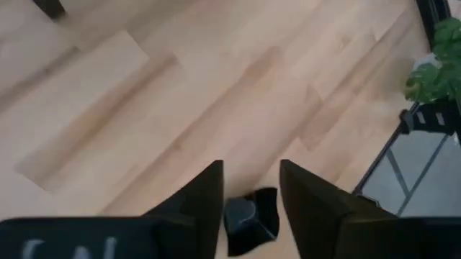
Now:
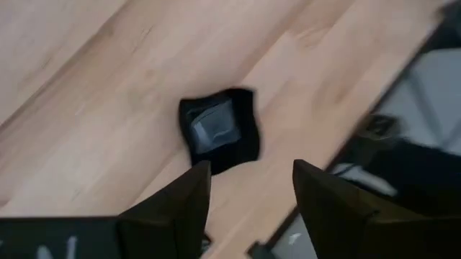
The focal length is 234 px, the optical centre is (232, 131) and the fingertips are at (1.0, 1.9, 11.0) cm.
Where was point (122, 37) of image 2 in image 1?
[187, 149]
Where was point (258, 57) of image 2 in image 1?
[277, 156]
